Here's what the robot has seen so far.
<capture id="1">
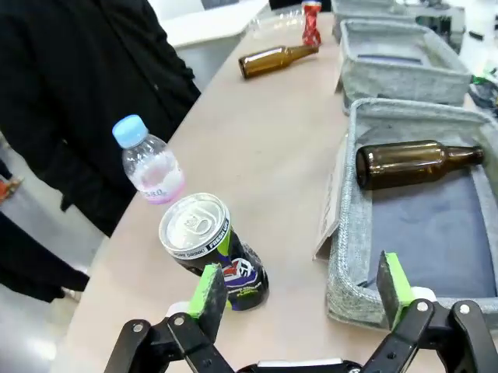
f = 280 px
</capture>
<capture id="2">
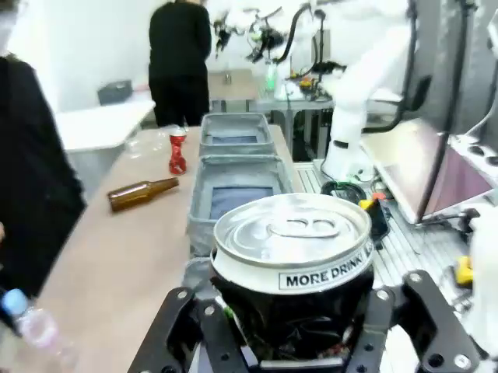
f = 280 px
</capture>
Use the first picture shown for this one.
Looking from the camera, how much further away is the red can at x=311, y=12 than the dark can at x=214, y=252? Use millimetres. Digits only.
420
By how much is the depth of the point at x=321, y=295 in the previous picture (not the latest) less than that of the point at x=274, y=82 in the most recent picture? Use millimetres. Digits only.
1792
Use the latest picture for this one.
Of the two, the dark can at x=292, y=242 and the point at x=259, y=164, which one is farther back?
point at x=259, y=164
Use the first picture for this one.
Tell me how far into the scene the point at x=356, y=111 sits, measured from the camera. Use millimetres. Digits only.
352
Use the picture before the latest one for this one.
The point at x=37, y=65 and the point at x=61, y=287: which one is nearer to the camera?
point at x=37, y=65
